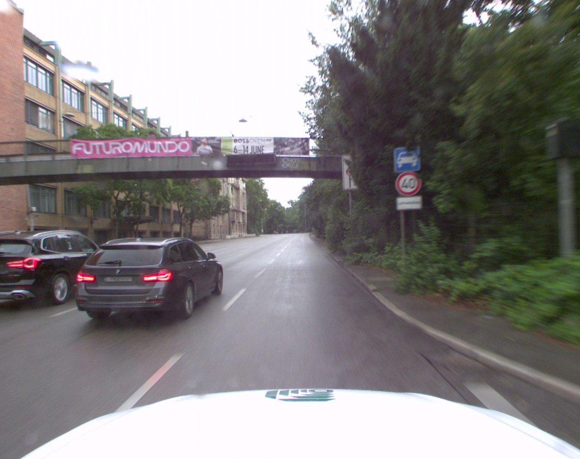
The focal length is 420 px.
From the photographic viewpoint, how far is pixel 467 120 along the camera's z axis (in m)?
7.77

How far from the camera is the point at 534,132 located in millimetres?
8228

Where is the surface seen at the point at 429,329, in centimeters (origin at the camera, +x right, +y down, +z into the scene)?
(209, 146, 620)

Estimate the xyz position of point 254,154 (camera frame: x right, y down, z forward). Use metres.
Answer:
(-1.80, -3.83, 21.52)

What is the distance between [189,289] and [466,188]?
582cm

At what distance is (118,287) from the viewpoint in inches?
241

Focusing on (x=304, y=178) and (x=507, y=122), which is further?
(x=304, y=178)

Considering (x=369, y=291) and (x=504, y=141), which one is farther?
(x=369, y=291)

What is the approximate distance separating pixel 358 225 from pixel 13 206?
2698 centimetres

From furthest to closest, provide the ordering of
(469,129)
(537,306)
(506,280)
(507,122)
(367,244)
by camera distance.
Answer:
1. (367,244)
2. (507,122)
3. (469,129)
4. (506,280)
5. (537,306)

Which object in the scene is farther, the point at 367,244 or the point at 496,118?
the point at 367,244

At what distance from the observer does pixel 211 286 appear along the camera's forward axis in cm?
946

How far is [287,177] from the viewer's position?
24265 millimetres

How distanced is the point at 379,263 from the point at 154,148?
13200 millimetres

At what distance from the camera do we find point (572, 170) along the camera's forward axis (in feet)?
24.7

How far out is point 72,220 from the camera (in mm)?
46898

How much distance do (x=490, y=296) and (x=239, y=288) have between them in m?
6.37

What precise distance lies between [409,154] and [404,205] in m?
2.55

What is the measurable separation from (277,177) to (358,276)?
12.5 metres

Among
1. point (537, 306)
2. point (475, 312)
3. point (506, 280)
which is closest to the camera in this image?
point (537, 306)

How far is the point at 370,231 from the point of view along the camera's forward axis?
16.9 metres

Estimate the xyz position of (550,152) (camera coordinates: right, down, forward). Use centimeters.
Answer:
(417, -121, 663)

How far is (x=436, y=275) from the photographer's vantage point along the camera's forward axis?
8898mm
